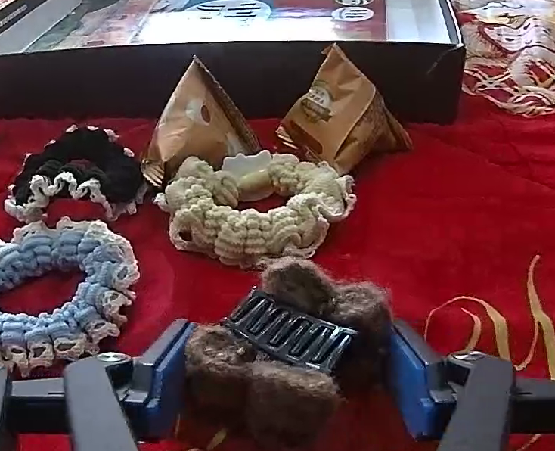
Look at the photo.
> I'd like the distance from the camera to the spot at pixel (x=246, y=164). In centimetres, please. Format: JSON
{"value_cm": 23.1}
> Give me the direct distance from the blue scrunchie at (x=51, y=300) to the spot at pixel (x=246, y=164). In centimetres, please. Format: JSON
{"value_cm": 9.5}
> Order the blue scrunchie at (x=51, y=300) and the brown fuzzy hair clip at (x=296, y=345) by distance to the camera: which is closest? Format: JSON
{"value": "brown fuzzy hair clip"}
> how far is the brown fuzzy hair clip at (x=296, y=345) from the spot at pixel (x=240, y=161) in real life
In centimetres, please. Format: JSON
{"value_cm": 11.8}
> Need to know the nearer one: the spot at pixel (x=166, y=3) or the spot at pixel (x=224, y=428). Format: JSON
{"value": "spot at pixel (x=224, y=428)"}
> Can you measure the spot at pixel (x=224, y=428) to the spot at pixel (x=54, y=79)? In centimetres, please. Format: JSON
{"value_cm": 22.0}
